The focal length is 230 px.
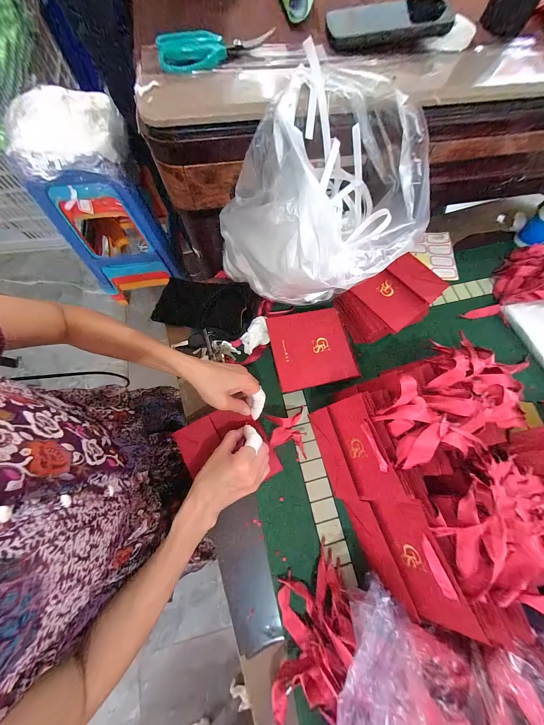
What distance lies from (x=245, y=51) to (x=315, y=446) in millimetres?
579

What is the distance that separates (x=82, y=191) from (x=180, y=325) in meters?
0.54

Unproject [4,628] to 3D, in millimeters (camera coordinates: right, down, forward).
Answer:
(-194, 193, 169)

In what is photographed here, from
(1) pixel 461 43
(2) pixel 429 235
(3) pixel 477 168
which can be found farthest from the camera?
(2) pixel 429 235

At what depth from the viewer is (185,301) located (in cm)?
47.2

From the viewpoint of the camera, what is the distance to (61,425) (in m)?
0.25

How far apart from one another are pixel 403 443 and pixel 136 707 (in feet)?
3.47

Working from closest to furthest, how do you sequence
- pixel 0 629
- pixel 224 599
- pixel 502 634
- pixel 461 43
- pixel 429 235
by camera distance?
1. pixel 0 629
2. pixel 502 634
3. pixel 461 43
4. pixel 429 235
5. pixel 224 599

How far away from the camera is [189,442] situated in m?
0.39

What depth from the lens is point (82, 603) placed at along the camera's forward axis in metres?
0.24

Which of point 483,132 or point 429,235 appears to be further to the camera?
point 429,235

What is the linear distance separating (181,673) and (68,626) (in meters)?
0.76

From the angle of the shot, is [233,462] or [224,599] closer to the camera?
[233,462]

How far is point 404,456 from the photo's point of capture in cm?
28.7

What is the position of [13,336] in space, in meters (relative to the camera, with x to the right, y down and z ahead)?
(-0.330, -0.033, 0.297)

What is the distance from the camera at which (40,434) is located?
224mm

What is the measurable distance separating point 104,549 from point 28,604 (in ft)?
0.26

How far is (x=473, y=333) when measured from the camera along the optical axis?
19.08 inches

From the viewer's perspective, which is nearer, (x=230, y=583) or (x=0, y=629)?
(x=0, y=629)

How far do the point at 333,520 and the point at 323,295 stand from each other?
383 millimetres

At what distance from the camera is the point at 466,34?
1.053ft

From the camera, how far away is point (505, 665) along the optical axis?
0.834ft

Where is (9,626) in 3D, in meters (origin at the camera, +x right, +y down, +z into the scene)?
(-0.193, 0.194, 0.172)
